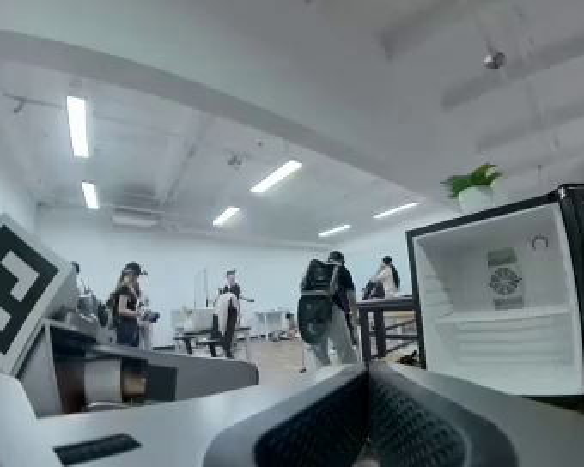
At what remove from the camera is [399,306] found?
4.607 ft

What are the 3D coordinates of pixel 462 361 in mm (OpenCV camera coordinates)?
(503, 409, 629)

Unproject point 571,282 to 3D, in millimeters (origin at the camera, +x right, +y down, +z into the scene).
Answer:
(531, 103, 309)

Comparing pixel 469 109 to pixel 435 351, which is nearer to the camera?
pixel 435 351

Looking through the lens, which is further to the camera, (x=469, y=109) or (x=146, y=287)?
(x=146, y=287)

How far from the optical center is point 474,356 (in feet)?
1.99

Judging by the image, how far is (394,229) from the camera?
5.13 m

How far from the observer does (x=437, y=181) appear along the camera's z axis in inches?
100.32

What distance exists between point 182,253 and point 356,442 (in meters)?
5.62

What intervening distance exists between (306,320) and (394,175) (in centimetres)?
153.2

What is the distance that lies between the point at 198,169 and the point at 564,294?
450.4 cm

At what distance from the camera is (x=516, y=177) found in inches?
133.74

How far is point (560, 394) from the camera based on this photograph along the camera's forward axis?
0.923ft

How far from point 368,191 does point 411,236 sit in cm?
401.0

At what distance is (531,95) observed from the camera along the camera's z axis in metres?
2.19

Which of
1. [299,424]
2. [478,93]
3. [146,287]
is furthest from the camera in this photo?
[146,287]

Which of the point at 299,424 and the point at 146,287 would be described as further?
the point at 146,287

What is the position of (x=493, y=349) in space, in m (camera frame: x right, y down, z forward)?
(0.566, 0.354, 0.562)

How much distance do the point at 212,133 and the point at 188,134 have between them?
35.6cm

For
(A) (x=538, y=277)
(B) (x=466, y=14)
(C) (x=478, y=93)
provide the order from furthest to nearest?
(C) (x=478, y=93)
(B) (x=466, y=14)
(A) (x=538, y=277)

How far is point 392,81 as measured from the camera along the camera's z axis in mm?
2342

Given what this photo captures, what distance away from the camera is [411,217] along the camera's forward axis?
4.78 metres

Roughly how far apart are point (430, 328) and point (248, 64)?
1.66 metres
